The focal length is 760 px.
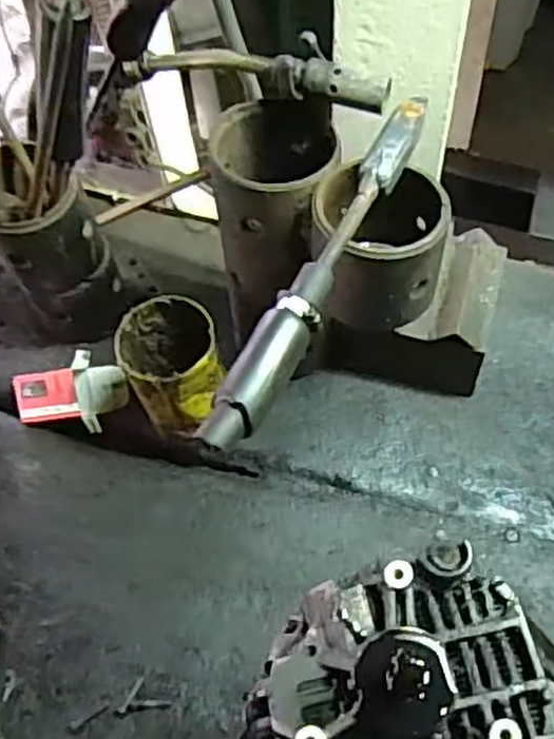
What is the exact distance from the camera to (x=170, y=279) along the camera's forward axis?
2.499ft

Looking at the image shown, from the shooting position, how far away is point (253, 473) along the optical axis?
2.158 ft

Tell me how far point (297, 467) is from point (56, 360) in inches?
9.39

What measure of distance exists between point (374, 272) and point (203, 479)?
25.8cm

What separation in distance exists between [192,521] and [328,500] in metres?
0.113

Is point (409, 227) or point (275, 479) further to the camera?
point (275, 479)

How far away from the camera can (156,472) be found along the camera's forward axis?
26.08 inches

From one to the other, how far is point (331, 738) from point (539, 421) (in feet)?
1.372

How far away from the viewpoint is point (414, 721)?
1.042 ft

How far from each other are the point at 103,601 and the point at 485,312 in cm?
38.6

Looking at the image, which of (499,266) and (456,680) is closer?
(456,680)

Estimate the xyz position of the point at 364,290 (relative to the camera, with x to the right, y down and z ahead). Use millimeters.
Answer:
(58, -51, 498)

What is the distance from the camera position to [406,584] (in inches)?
13.44

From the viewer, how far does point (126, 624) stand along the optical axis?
1.962 ft

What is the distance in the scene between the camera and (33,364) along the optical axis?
707mm

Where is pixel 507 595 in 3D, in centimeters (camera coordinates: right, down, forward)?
(10.9, 10.7, 34.5)

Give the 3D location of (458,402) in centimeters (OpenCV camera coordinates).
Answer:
(16.3, 3.0, 66.6)

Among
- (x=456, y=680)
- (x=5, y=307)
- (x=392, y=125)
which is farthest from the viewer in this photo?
(x=5, y=307)

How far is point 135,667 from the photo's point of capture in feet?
1.908

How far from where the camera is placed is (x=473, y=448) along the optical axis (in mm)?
641

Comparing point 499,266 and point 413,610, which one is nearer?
point 413,610

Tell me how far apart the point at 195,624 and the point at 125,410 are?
209 mm

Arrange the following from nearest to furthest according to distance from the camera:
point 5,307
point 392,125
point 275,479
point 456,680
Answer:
point 456,680
point 392,125
point 275,479
point 5,307
